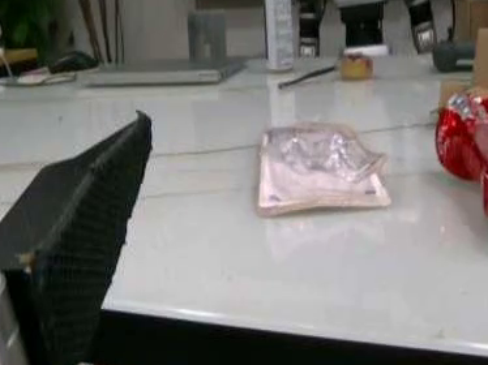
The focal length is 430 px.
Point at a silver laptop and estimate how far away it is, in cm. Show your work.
Position in the image: (157, 72)
Edges: (81, 74), (238, 71)
Apparent span = sqrt((238 - 81)^2 + (74 - 71)^2) = 157 px
Actual span: about 31.2 cm
Depth = focal length * actual span / apparent span = 430 * 31.2 / 157 = 85.5 cm
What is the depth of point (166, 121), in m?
0.590
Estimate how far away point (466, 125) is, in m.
0.334
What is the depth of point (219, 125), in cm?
55.7
